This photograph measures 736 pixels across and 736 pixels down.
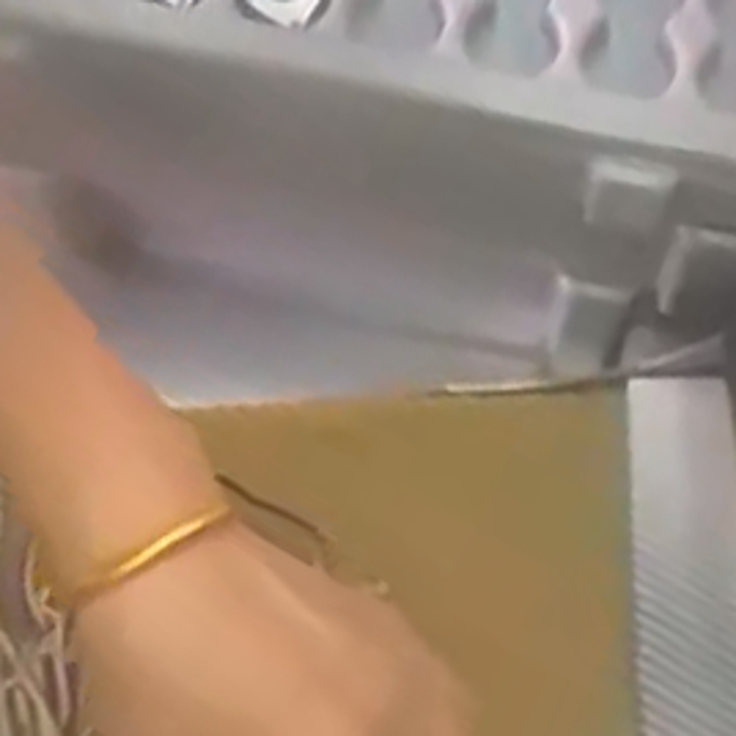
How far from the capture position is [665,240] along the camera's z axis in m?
0.486

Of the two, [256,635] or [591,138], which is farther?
[591,138]

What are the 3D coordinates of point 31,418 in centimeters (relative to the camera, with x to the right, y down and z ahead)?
(-8.1, 1.2, 39.7)

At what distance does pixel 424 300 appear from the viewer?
55.6 centimetres

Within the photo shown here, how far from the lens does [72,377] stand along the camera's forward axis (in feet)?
1.309

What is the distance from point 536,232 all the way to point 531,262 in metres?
0.021

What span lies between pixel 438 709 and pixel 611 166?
15.8cm

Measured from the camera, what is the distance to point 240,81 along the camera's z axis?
1.530 ft

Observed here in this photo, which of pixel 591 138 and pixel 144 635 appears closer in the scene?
pixel 144 635

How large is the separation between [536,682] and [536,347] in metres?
0.147

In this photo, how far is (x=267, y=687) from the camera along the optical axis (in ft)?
1.241

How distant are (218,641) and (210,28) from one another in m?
0.188

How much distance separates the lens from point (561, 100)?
0.459 metres

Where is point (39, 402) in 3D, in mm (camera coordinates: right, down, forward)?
(-79, 8, 397)

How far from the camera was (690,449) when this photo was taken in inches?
18.93

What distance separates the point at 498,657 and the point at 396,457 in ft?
0.219

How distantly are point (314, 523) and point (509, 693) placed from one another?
2.95 inches

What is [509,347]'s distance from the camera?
1.928ft

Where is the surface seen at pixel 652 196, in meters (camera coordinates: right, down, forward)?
(0.083, -0.050, 0.463)

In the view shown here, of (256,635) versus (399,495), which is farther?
(399,495)

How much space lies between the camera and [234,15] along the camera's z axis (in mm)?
480
